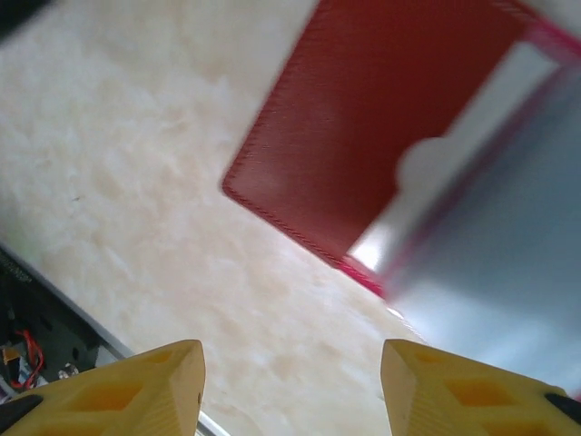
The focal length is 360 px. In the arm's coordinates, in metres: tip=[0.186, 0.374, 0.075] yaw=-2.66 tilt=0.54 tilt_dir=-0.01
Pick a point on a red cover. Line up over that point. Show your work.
Red cover: at (379, 73)
Spot straight below the gripper: (364, 278)
Offset right in the image ≈ 0.005 m
Offset up in the image ≈ 0.080 m
Image right, in the arm's axes = (cos(yaw), sin(yaw)) = (cos(-2.66), sin(-2.66)) = (-0.886, -0.463)
Image up, in the arm's axes = (-sin(yaw), cos(yaw)) = (0.463, -0.886)
Move = offset right * image right + offset up * image up = 0.005 * (-0.886, -0.463) + 0.080 * (0.463, -0.886) = (0.033, -0.073) m
Target = tip + move = (0.186, 0.374) + (0.033, -0.073) = (0.219, 0.301) m
Distance to move = sqrt(0.033^2 + (-0.073)^2) = 0.080 m
Lined up to begin with (within 0.02 m)? 0.080 >= 0.02, so no
